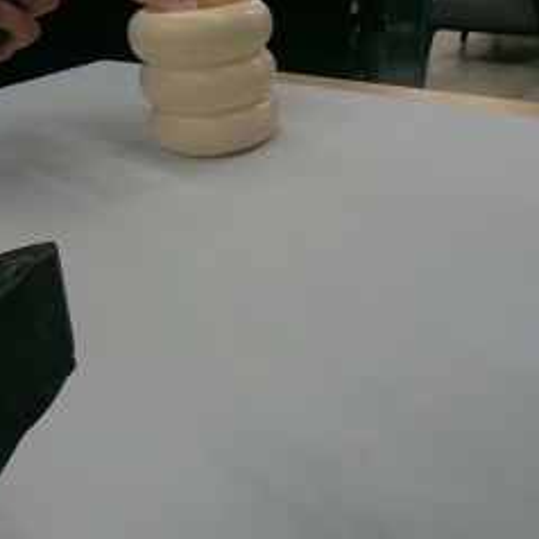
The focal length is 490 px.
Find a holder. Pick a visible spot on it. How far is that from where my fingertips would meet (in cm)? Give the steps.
Where the fingertips would meet: at (316, 295), depth: about 11.2 cm
Holder: at (207, 75), depth: about 33.4 cm
Forward = object depth - fingertip depth = 33.4 - 11.2 = 22.2 cm
Right of the fingertips: about -5.7 cm
Down from the fingertips: about -13.6 cm
Straight-line distance = sqrt(forward^2 + right^2 + down^2) = sqrt(22.2^2 + (-5.7)^2 + (-13.6)^2) = 26.7 cm
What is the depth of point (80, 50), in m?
0.88
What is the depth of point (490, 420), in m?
0.16
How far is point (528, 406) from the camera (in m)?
0.17
